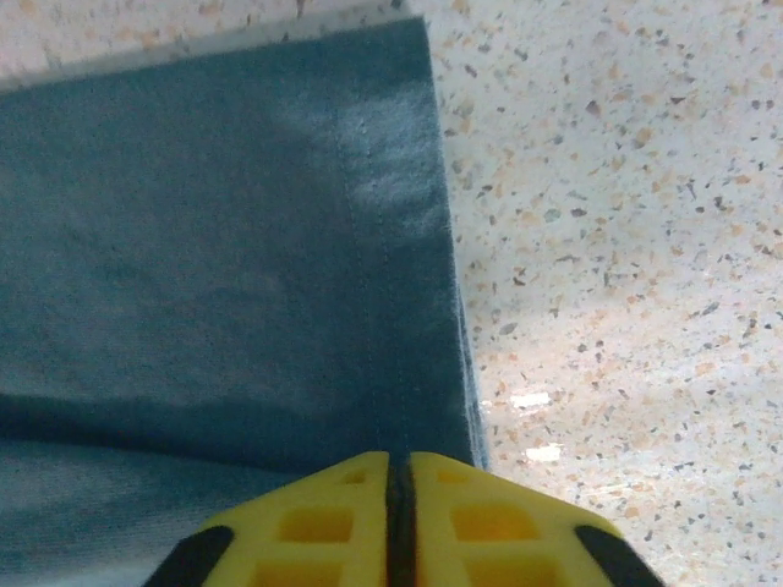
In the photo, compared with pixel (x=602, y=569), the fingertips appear higher.
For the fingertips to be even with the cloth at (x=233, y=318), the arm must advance 3.9 cm.
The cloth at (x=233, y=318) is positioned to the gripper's left.
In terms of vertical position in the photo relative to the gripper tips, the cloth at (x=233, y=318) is further up.
